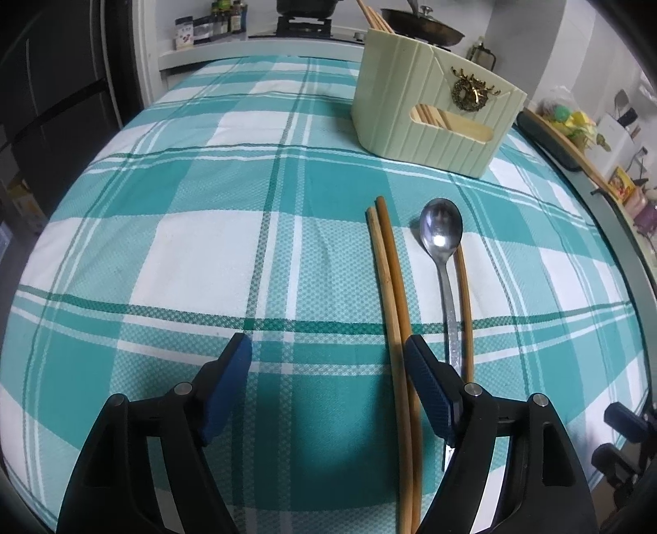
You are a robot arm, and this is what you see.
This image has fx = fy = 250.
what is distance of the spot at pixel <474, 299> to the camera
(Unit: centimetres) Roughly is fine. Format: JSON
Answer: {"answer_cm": 15}
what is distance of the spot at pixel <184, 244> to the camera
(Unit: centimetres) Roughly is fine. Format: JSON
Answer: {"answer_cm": 15}
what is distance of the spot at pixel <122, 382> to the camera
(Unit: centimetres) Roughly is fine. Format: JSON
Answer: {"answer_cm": 9}
